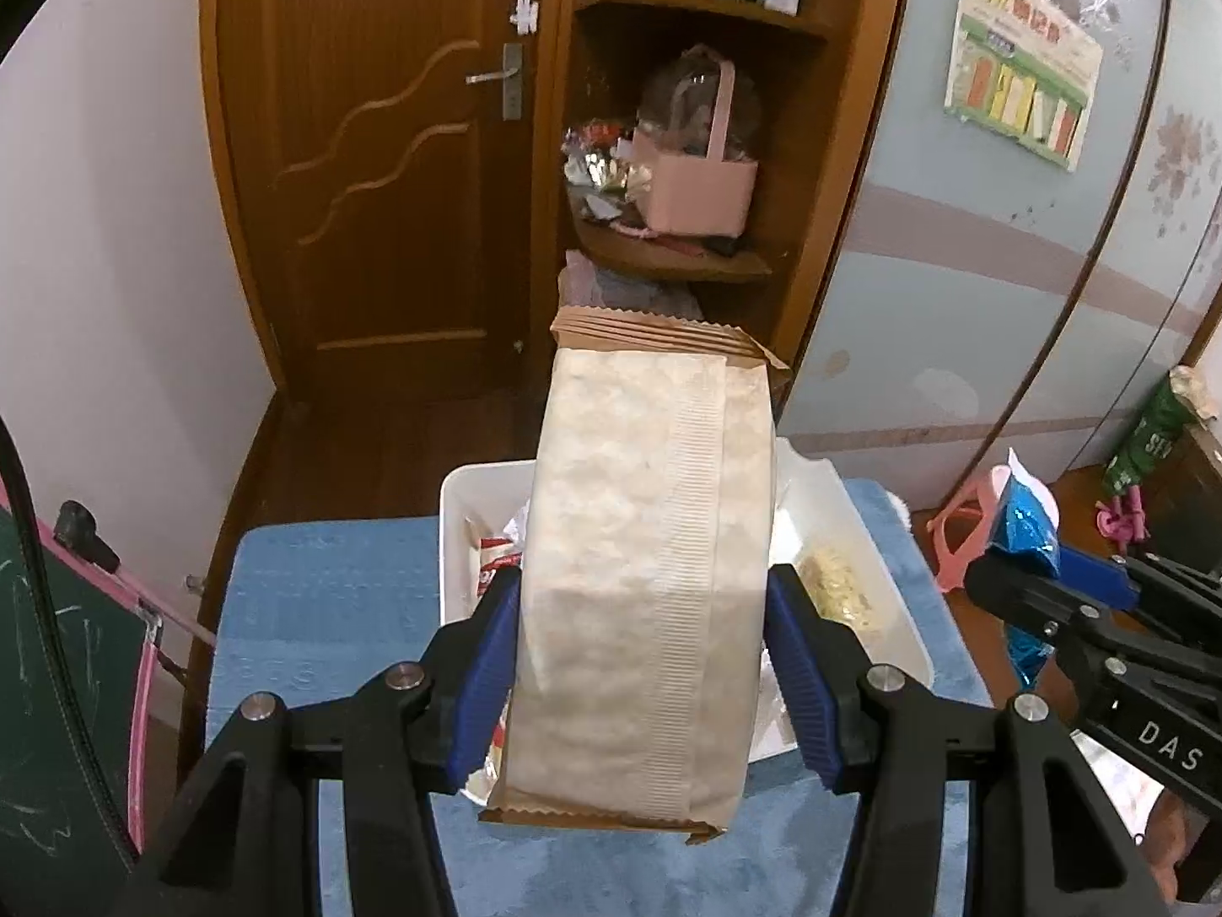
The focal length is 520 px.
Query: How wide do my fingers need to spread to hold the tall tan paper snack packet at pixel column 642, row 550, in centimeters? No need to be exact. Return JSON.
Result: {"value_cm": 5}
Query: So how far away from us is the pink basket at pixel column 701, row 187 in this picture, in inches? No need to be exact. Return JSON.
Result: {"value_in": 30}
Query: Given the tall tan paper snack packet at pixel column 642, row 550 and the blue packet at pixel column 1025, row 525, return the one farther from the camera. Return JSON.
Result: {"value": "blue packet"}
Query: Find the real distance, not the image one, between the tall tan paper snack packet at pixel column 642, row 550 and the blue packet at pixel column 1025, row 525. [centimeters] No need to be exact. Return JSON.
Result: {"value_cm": 12}
